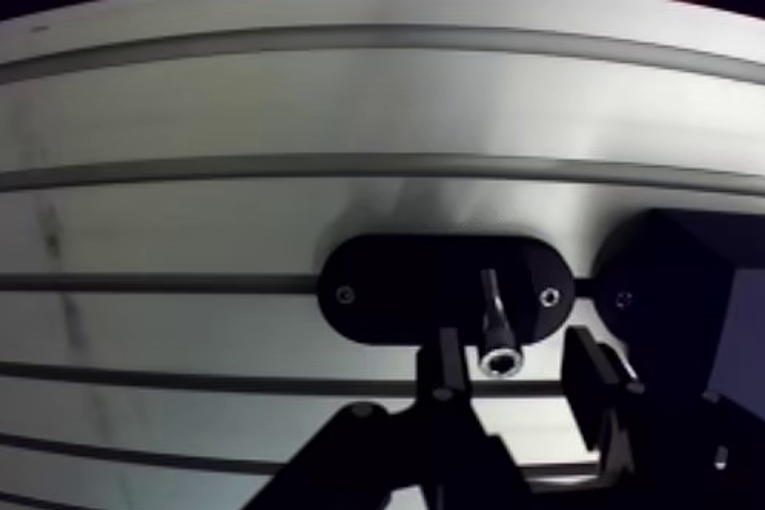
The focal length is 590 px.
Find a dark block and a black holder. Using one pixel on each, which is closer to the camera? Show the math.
Dark block: pixel (739, 315), depth ≈ 17.2 cm
Black holder: pixel (384, 292), depth ≈ 22.6 cm
Depths: 17.2 < 22.6
Closer to the camera: dark block
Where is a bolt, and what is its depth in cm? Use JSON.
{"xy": [496, 329], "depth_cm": 18.5}
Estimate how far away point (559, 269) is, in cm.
23.2
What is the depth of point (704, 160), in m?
0.221
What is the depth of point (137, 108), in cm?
21.1
